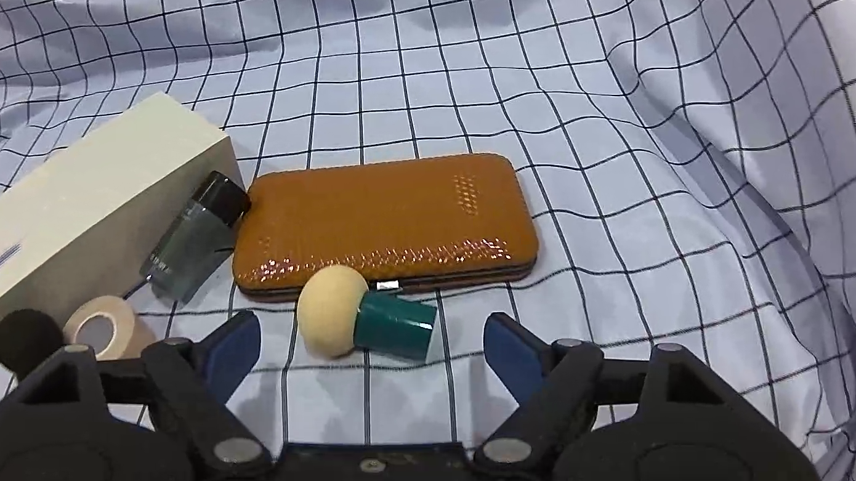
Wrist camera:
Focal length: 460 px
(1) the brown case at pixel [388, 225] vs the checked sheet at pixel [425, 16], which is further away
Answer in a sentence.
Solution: Checking the brown case at pixel [388, 225] against the checked sheet at pixel [425, 16], the farther from the camera turns out to be the checked sheet.
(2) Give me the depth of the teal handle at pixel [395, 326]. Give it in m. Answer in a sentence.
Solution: In this image, the depth of the teal handle at pixel [395, 326] is roughly 0.180 m.
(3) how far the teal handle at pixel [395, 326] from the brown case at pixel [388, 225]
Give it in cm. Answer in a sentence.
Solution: The estimated distance from the brown case at pixel [388, 225] to the teal handle at pixel [395, 326] is 6.0 cm.
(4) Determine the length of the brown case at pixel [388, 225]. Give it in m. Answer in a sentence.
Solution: The overall length of the brown case at pixel [388, 225] works out to 0.150 m.
